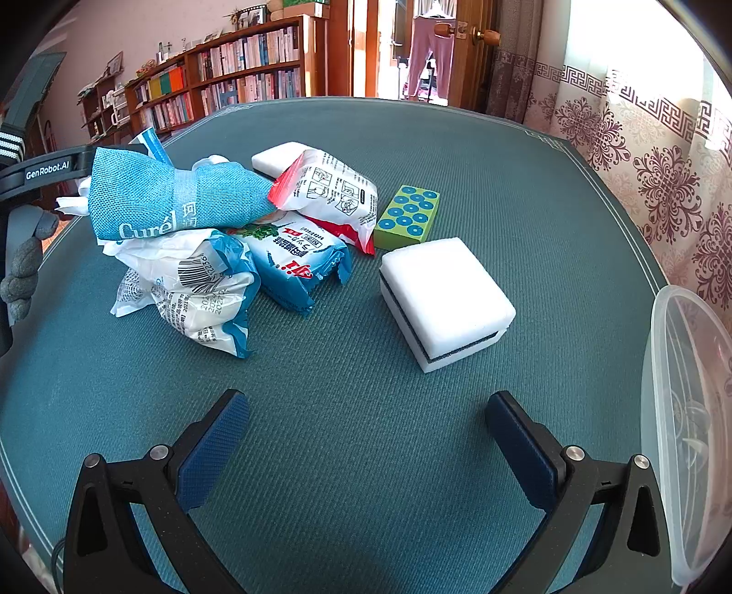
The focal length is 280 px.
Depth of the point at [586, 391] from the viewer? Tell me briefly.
The scene depth at the point at [586, 391] is 0.11 m.

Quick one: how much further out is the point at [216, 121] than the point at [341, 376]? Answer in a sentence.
The difference in camera distance, the point at [216, 121] minus the point at [341, 376], is 0.28 m.

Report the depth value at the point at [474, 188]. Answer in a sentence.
The distance between the lens and the point at [474, 188] is 0.22 m.

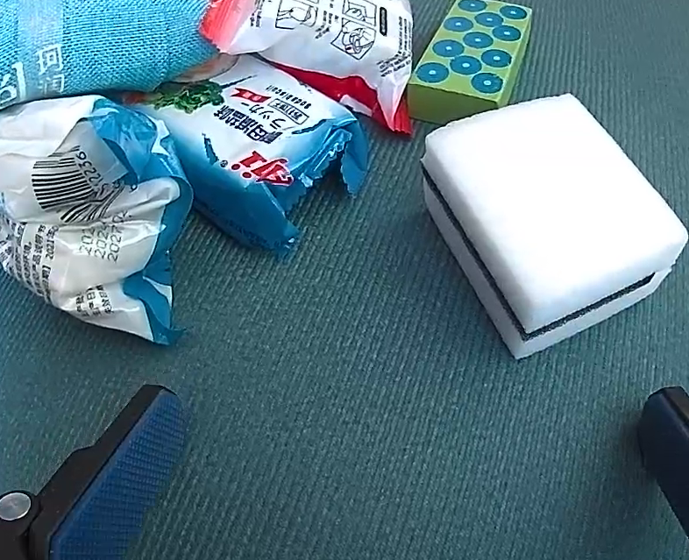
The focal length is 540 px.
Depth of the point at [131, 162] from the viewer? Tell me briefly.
The scene depth at the point at [131, 162] is 0.11 m.

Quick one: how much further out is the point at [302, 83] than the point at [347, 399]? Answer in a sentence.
The difference in camera distance, the point at [302, 83] minus the point at [347, 399], is 0.03 m.

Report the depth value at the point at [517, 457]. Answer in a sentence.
The distance between the lens and the point at [517, 457] is 0.10 m.

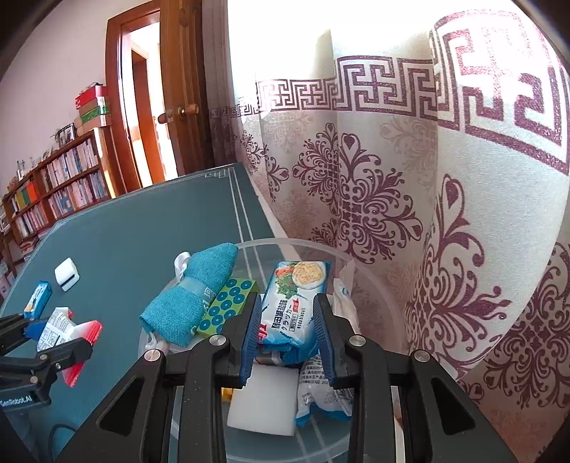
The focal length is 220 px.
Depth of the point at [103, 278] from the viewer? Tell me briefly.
The scene depth at the point at [103, 278] is 0.26 m.

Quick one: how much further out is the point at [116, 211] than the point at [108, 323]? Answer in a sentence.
The difference in camera distance, the point at [116, 211] minus the point at [108, 323], is 0.26 m.

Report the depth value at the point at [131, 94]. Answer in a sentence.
The distance between the lens and the point at [131, 94] is 1.10 m.

